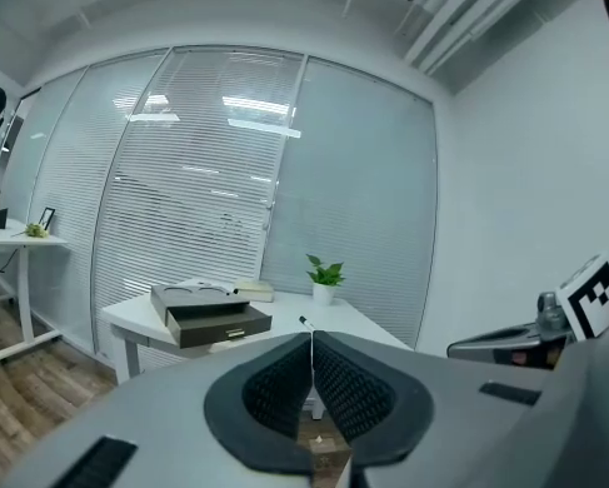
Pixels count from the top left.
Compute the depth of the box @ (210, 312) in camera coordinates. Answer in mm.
449 millimeters, roughly.

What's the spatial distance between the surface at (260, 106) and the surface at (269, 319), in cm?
About 119.5 centimeters apart.

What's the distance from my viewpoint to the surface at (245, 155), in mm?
Depth: 990 millimeters.

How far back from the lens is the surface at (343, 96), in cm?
About 108.7 centimeters from the camera.

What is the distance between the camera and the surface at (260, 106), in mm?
Depth: 1011 millimeters.

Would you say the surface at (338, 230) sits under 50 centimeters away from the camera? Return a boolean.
False

